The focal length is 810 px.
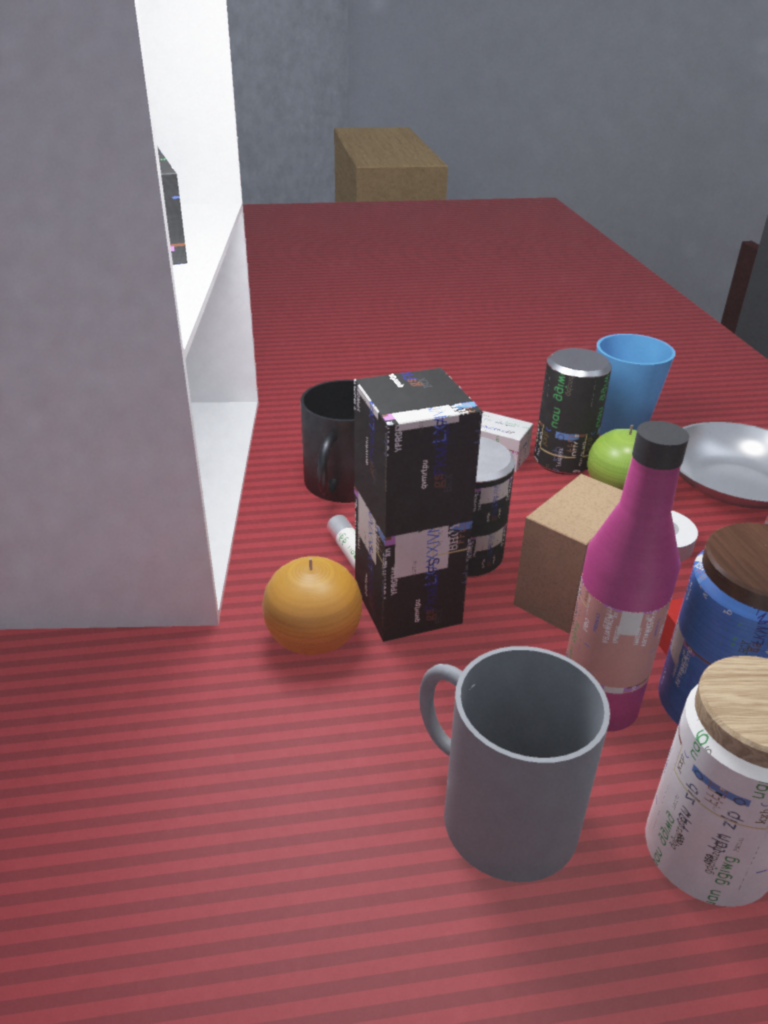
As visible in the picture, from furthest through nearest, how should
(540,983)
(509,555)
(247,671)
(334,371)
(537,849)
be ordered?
1. (334,371)
2. (509,555)
3. (247,671)
4. (537,849)
5. (540,983)

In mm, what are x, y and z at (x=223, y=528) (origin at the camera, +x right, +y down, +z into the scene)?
(-154, 16, 777)

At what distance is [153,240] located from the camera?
0.496 meters

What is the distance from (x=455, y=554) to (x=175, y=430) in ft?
0.759

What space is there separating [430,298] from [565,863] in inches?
39.38

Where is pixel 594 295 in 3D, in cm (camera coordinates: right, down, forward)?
(35.0, -36.0, 135.0)

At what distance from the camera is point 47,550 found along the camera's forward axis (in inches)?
24.61

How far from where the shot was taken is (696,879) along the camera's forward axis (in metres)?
0.473

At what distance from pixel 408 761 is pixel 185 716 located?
16.7 centimetres

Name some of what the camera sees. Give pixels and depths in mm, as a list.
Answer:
- box [561,549]: 640 mm
- cup [633,379]: 889 mm

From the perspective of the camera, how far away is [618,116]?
346.3 cm

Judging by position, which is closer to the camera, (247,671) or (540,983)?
(540,983)

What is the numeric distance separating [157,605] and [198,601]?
0.111ft

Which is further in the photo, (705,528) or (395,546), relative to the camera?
(705,528)

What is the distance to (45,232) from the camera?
1.610 feet

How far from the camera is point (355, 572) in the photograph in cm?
71.1

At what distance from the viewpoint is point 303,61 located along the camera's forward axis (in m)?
3.993

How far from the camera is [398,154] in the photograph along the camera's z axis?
8.502ft
